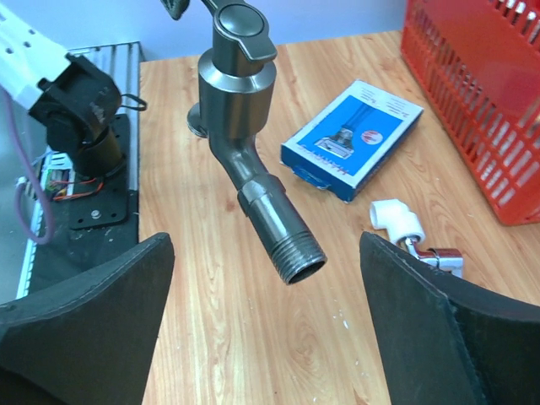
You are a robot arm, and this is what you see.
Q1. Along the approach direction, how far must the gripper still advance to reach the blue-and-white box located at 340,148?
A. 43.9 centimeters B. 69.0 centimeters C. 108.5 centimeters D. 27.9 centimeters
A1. D.

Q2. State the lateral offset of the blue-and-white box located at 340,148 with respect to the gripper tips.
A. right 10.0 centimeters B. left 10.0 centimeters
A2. A.

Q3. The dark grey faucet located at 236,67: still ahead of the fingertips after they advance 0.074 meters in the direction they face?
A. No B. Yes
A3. A.

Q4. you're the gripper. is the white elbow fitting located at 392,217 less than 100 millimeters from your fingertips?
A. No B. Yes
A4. A.

